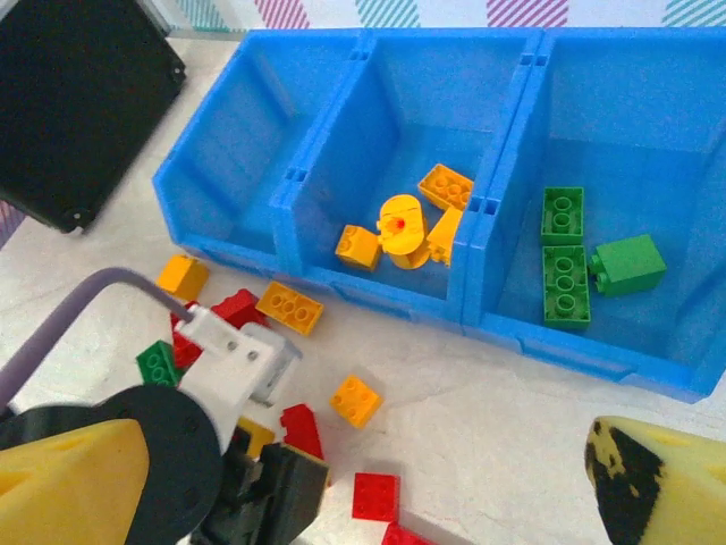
With x counting up from the image's left edge, would assigning the red lego at pixel (377, 491)'s x to the green lego at pixel (629, 266) by mistake give an x that is too small or too large? Answer: Too small.
If a cover slid in from the right edge of the image, would the red lego at pixel (377, 491) be hidden before or after the green lego at pixel (629, 266)? Answer: After.
